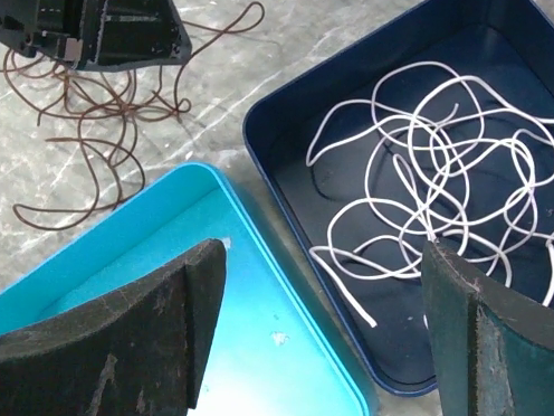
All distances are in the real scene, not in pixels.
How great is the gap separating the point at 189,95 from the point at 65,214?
12.6 cm

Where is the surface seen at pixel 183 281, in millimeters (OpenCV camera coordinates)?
(-21, 17, 117)

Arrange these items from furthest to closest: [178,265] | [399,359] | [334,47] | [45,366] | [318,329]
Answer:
1. [334,47]
2. [399,359]
3. [318,329]
4. [178,265]
5. [45,366]

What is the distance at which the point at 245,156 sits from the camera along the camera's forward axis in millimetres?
346

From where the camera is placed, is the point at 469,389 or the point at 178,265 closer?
the point at 469,389

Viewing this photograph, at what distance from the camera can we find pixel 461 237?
0.285 metres

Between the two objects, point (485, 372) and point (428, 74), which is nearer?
point (485, 372)

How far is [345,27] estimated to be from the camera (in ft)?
1.139

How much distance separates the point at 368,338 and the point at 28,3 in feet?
0.777

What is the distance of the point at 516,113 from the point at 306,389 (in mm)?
217

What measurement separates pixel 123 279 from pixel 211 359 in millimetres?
84

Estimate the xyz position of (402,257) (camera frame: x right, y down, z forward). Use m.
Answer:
(0.079, 0.031, 0.296)

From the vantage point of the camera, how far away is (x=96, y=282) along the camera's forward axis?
0.353m

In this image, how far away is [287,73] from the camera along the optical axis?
1.156ft

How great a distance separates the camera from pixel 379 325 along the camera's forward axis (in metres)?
0.291

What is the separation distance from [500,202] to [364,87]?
0.118 m

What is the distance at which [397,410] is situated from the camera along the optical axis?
0.281 meters

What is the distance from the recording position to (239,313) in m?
0.320

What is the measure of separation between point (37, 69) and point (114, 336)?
397 mm

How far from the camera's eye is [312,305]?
10.82 inches

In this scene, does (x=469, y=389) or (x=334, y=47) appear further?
(x=334, y=47)

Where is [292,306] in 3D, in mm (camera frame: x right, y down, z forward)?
(10, 62, 310)

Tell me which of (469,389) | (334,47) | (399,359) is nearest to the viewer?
(469,389)
